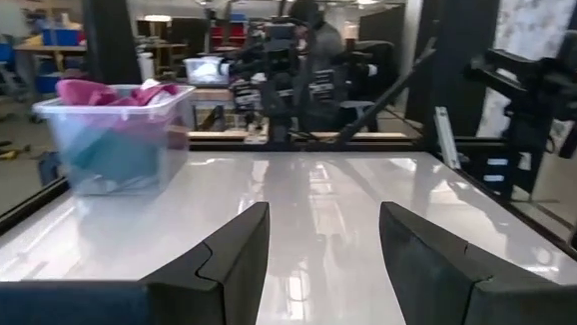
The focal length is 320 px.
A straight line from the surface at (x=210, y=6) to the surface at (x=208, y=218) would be 461.7 cm long.
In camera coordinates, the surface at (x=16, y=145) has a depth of 350.5 cm.
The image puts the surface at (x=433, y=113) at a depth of 73.1 cm.
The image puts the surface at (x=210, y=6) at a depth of 441.8 cm.
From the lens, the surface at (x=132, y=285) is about 3.5 cm away.
